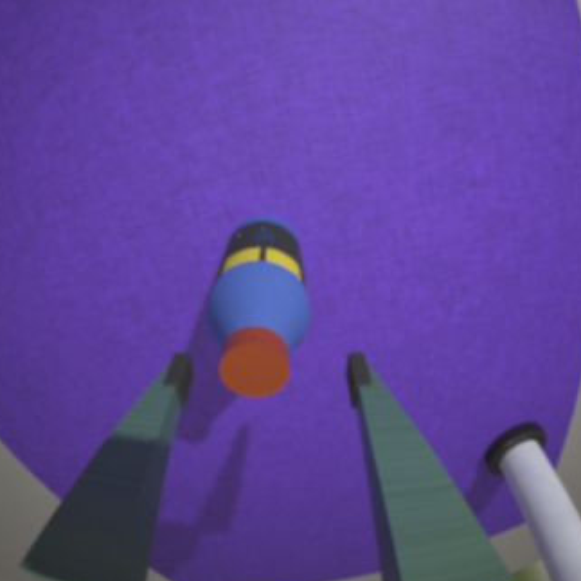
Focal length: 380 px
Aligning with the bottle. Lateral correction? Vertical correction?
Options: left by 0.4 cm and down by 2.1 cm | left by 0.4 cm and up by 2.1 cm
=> left by 0.4 cm and up by 2.1 cm
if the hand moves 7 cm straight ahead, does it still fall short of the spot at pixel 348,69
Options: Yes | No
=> Yes
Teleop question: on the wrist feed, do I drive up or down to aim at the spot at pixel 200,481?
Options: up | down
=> down
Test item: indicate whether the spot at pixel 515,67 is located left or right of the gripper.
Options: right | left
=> right
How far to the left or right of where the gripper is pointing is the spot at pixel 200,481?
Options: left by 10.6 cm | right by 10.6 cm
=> left by 10.6 cm
